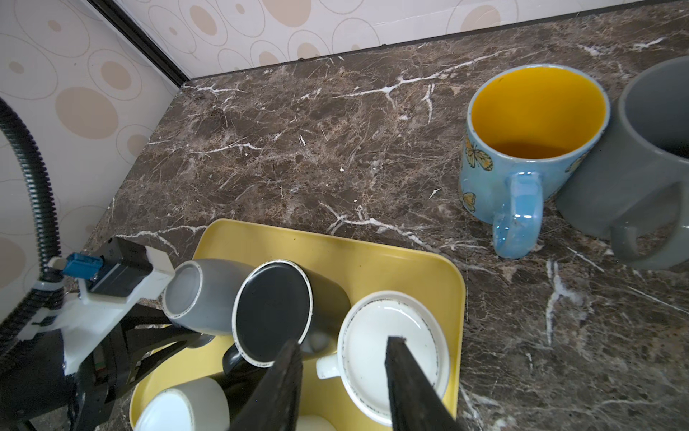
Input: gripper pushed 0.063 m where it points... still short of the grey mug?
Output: Yes
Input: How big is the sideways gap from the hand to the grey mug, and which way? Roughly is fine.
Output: 0.13 m left
